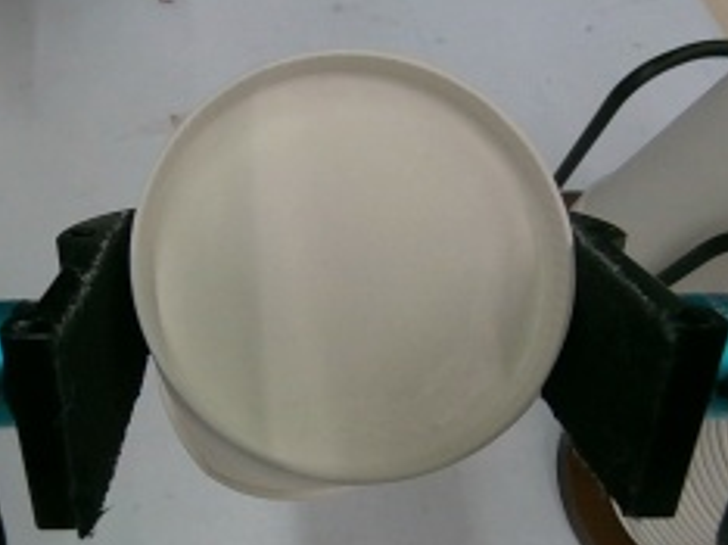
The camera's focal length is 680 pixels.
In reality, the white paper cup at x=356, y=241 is 6.2 cm wide.
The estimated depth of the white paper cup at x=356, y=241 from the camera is 10.0 cm.
